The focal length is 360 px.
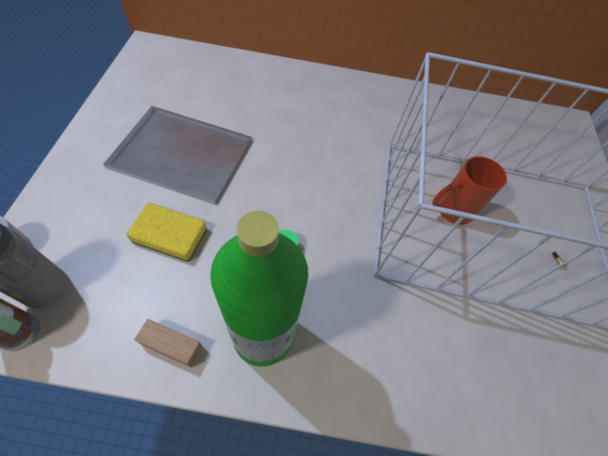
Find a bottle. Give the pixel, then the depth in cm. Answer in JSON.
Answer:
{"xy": [260, 288], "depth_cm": 28.4}

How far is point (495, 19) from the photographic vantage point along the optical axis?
0.71 metres

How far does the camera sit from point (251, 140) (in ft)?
2.32

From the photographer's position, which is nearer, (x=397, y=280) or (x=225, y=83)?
(x=397, y=280)

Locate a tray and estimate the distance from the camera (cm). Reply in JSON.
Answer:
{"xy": [180, 154], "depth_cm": 67.5}

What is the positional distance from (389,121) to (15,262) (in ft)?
2.26

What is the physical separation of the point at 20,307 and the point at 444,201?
0.69m

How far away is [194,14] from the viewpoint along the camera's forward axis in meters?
0.80

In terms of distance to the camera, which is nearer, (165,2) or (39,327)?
(39,327)

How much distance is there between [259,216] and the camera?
0.26 m

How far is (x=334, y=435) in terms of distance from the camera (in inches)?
18.41

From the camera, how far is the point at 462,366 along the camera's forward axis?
1.724 ft

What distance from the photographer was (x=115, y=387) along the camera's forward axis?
473 millimetres

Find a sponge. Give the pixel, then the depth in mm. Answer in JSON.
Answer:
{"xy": [167, 232], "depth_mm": 565}

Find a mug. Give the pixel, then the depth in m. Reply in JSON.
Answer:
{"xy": [470, 191], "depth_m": 0.579}

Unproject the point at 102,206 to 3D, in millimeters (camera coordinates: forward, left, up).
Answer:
(609, 342, 37)

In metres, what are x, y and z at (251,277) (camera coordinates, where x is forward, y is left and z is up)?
(0.278, 0.041, -0.039)

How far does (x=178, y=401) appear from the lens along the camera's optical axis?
0.47 metres

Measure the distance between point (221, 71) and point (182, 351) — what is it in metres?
0.62

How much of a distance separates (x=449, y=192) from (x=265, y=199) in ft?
1.06

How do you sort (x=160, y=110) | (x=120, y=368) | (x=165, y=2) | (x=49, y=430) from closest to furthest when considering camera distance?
(x=120, y=368) → (x=160, y=110) → (x=165, y=2) → (x=49, y=430)
